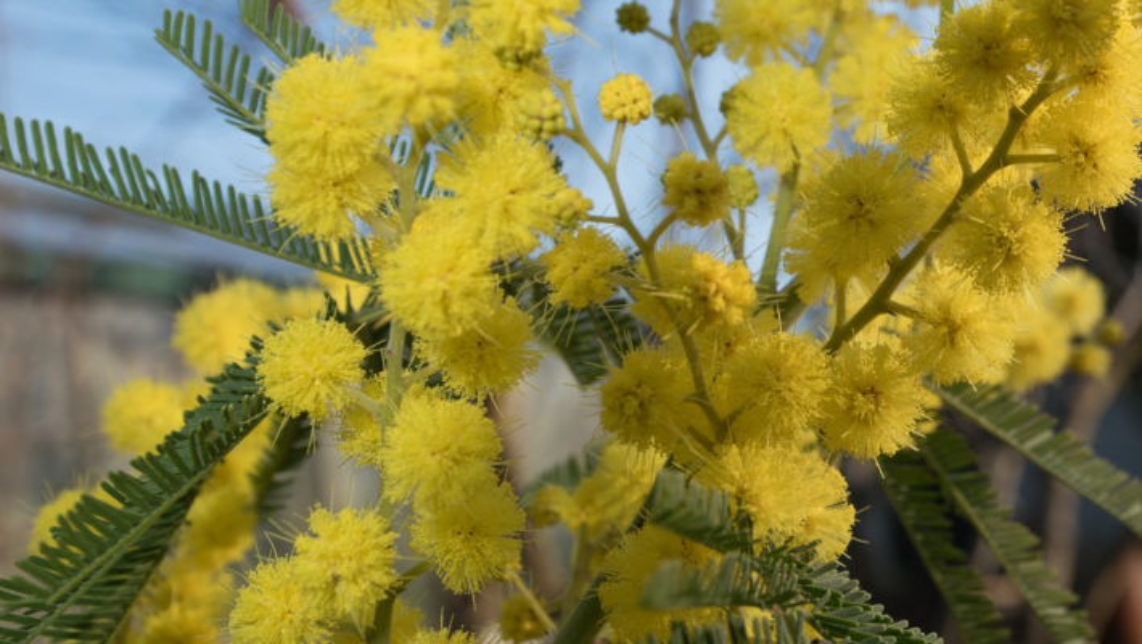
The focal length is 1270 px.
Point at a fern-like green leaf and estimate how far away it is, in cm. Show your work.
Position in the image: (219, 70)
Opposite edges: (164, 12), (264, 140)
Size in the image = √((264 − 164)² + (140 − 12)²) = 162 px
Real size ≈ 1.5 cm
Depth = focal length × real size / size in the image = 1270 × 1.5 / 162 = 11.8 cm
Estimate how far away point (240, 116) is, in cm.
11.5
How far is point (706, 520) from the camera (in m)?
0.09
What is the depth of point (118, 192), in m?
0.11
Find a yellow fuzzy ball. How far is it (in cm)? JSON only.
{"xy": [311, 367], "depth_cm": 9.3}
